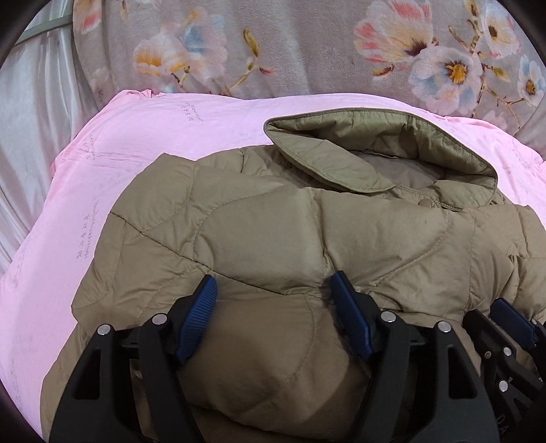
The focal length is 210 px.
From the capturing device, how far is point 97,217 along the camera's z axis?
200 millimetres

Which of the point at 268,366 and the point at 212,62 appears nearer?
the point at 268,366

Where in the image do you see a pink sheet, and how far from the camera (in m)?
(137,143), 0.274 m

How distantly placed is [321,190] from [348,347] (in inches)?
3.97

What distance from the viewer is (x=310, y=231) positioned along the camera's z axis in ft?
0.400

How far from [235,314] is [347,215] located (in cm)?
8.5

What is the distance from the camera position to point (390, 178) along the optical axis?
184mm

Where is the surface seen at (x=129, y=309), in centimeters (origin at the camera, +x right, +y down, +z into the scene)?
(-8.8, 5.5, 9.9)

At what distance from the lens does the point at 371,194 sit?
155 millimetres

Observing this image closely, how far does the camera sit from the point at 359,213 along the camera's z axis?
0.119 m

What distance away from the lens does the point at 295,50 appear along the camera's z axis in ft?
1.054

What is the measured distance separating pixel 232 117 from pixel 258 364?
0.368 metres

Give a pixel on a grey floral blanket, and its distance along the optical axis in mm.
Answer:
(307, 44), 306 mm

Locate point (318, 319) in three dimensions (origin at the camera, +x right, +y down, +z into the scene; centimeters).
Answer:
(2.3, 4.9, 9.4)

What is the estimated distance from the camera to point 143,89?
16.73 inches

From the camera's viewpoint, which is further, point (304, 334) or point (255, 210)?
point (255, 210)

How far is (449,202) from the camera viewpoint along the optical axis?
144 mm

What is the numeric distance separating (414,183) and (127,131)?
17.40 inches

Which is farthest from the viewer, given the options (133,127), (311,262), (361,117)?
(133,127)
